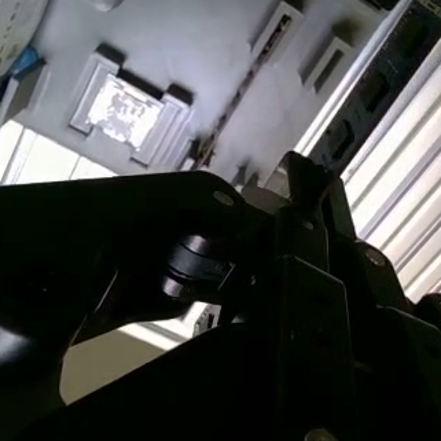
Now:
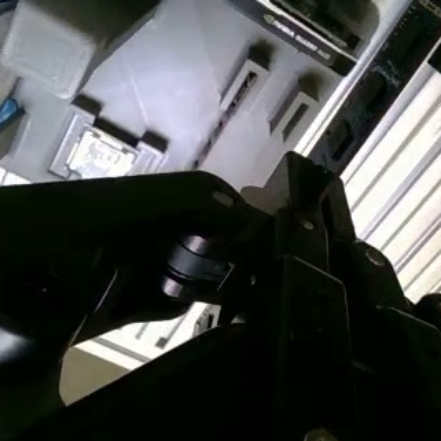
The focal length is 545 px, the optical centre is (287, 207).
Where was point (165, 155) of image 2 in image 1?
[191, 110]
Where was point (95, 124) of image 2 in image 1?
[119, 75]
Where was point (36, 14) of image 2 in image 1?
out of view
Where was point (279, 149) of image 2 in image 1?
[310, 104]
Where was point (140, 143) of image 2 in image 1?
[166, 95]
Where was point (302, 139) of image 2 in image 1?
[334, 93]
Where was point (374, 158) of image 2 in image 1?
[408, 114]
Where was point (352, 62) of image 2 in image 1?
out of view
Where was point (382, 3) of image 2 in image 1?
out of view
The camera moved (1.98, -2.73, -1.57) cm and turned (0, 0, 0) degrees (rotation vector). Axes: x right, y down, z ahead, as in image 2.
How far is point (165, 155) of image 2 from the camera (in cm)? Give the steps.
Match in image 1: (191, 110)
Lens distortion: small
Without the rotation = (191, 110) rotated by (0, 0, 0) degrees = (191, 110)
Parallax in y = 110 - 155 = -45 px
Pixels from centre = 110 - 207 = -97 px
Depth = (focal length * move down - pixels from centre * move ahead) / parallax = (545 * (-2.73) - (-97) * (-1.57)) / (-45) = (-1487.85 - 152.29) / (-45) = -1640.14 / (-45) = 36.4 cm
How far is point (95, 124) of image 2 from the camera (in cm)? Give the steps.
Match in image 1: (119, 75)
Lens distortion: small
Without the rotation = (119, 75) rotated by (0, 0, 0) degrees = (119, 75)
Parallax in y = 75 - 124 = -49 px
Pixels from centre = 75 - 207 = -132 px
Depth = (focal length * move down - pixels from centre * move ahead) / parallax = (545 * (-2.73) - (-132) * (-1.57)) / (-49) = (-1487.85 - 207.24) / (-49) = -1695.09 / (-49) = 34.6 cm
